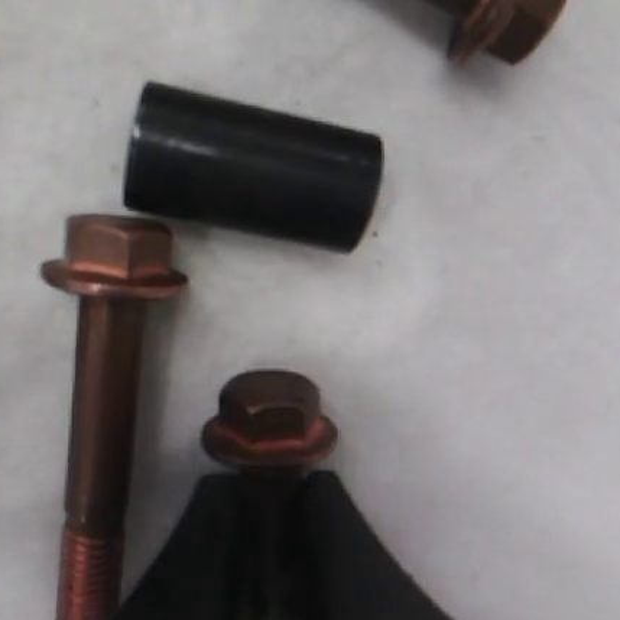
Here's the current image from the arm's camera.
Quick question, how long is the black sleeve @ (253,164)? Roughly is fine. Approximately 3 cm.
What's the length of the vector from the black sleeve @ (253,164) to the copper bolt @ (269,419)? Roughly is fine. Approximately 3 cm.
